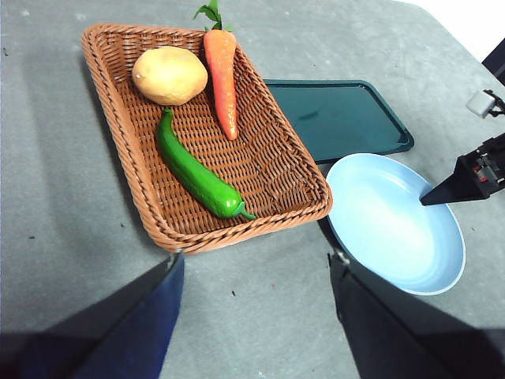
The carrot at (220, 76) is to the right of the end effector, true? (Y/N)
N
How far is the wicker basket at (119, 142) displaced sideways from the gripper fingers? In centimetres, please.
left: 12.1 cm
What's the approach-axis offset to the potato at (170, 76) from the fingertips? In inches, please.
11.8 in
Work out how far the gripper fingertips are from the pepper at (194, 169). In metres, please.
0.242 m
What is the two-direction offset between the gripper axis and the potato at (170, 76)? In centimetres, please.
left: 9.5 cm; up: 5.1 cm
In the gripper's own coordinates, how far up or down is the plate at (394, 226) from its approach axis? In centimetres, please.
down: 13.7 cm
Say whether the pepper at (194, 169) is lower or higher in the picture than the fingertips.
higher
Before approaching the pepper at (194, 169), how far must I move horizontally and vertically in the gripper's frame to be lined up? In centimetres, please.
left: 6.4 cm; down: 3.3 cm
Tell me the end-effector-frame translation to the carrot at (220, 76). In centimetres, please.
left: 4.7 cm; up: 4.8 cm; forward: 34.6 cm
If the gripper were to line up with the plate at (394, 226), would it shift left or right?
right
